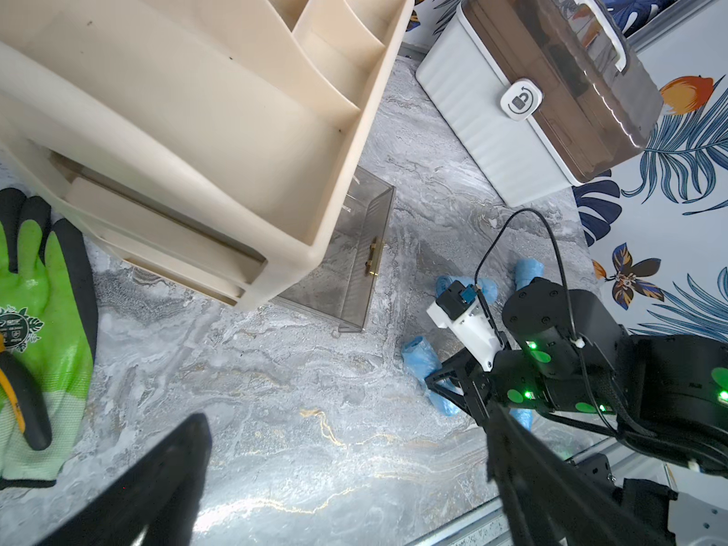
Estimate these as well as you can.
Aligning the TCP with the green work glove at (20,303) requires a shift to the left.
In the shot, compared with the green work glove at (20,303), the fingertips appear lower.
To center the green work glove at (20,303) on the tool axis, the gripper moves 294 millimetres to the left and 68 millimetres down.
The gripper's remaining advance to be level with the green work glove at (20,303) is 163 millimetres.
